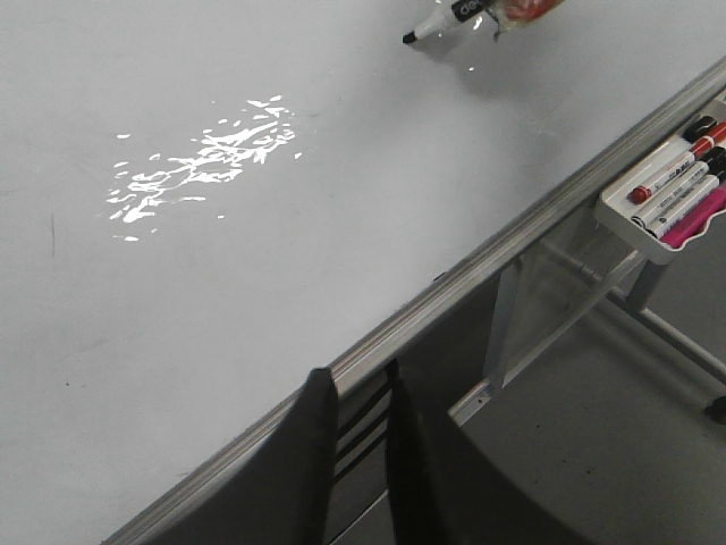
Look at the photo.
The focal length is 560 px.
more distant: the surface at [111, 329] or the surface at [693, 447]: surface at [693, 447]
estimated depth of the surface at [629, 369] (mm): 1134
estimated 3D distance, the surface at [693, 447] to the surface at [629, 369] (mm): 173
